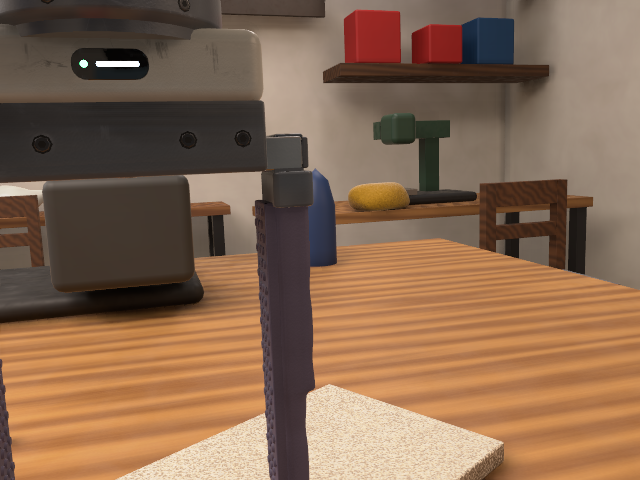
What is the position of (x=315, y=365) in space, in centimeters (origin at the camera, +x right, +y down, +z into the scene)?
(-0.6, 15.7, 73.0)

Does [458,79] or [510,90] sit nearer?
[458,79]

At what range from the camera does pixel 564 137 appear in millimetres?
3600

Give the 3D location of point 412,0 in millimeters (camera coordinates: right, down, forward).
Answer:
(613, -1587, 3868)

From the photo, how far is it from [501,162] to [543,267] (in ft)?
10.211

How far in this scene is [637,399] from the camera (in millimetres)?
600

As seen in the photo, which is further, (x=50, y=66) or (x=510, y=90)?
(x=510, y=90)

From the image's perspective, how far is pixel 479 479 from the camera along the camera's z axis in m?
0.459

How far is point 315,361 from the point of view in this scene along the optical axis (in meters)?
0.744

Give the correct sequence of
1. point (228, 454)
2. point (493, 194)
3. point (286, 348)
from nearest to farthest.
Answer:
point (286, 348)
point (228, 454)
point (493, 194)

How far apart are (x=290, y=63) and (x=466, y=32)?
1115 millimetres

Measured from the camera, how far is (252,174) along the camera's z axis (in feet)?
12.186

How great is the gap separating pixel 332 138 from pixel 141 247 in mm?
3011

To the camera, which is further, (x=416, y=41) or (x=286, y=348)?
(x=416, y=41)

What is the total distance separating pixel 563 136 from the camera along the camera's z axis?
360.8 cm

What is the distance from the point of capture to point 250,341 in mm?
835

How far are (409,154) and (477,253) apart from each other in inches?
102.70

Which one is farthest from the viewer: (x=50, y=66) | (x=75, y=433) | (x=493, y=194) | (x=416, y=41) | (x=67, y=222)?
(x=416, y=41)

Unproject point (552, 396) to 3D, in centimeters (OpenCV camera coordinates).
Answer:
(24.5, 16.5, 61.4)

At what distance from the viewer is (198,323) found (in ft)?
3.070

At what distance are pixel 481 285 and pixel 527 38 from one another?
128.66 inches

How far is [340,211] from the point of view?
106.25 inches

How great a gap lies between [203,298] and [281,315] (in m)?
0.945
